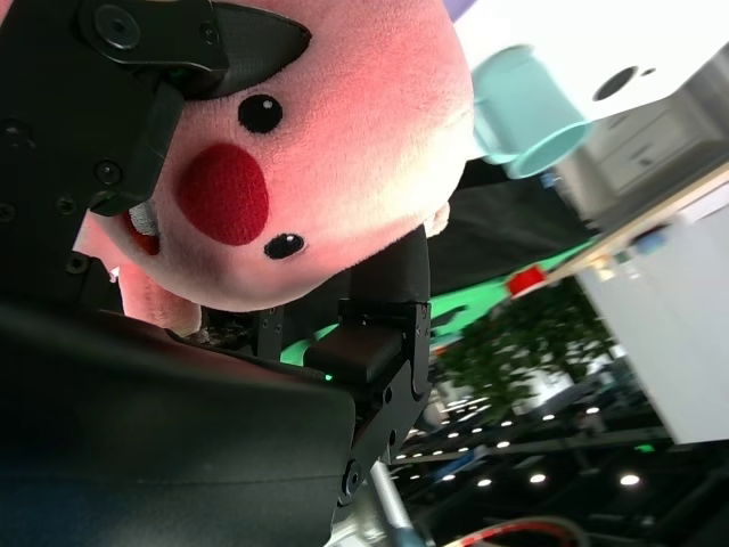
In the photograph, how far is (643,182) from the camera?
1.76 metres

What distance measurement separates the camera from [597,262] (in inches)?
89.90

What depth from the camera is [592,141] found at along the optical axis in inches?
73.37

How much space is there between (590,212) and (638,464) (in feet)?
6.12

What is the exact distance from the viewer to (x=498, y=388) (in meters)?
4.25

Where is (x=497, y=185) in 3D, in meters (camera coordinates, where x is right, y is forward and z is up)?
(0.280, 0.973, 0.199)

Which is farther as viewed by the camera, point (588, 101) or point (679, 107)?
point (679, 107)

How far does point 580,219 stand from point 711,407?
1.56 metres

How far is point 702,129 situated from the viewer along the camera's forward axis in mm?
1571

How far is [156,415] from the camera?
5.7 cm

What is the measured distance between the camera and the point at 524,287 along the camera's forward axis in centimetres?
103.9

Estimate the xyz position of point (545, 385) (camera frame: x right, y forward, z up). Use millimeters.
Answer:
(1621, 4094, -995)

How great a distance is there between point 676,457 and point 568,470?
0.81 metres

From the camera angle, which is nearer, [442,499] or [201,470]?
[201,470]

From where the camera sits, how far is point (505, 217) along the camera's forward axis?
0.97 metres

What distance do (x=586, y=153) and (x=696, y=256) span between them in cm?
64.5

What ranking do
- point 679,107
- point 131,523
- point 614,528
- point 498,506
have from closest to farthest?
1. point 131,523
2. point 679,107
3. point 614,528
4. point 498,506

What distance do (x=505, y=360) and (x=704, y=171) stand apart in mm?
2931

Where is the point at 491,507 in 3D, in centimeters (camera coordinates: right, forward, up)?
(97.7, 351.9, -182.2)

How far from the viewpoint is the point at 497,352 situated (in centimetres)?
430.0

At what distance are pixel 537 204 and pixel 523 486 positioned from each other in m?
3.14

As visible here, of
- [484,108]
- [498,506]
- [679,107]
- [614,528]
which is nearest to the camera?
[484,108]

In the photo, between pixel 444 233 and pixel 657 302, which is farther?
pixel 657 302
